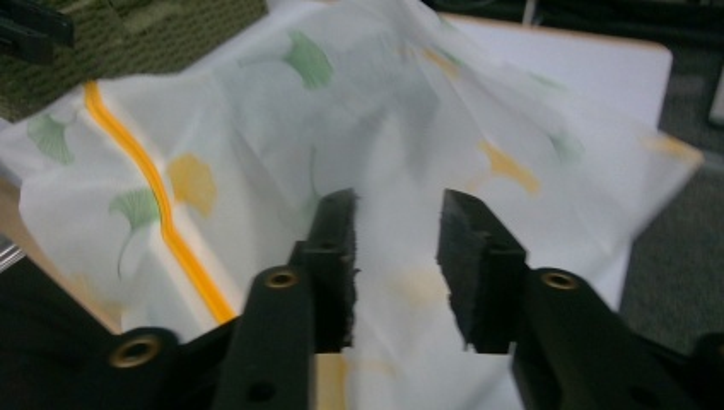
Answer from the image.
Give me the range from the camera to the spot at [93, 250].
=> 0.244 metres
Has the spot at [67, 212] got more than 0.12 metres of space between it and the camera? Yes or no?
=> Yes
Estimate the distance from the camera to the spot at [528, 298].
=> 0.068 metres
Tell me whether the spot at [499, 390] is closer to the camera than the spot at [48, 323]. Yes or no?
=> Yes
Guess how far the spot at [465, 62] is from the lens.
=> 0.452 metres
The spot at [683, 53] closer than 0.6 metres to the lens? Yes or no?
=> No
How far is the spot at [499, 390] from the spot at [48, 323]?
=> 0.415 metres
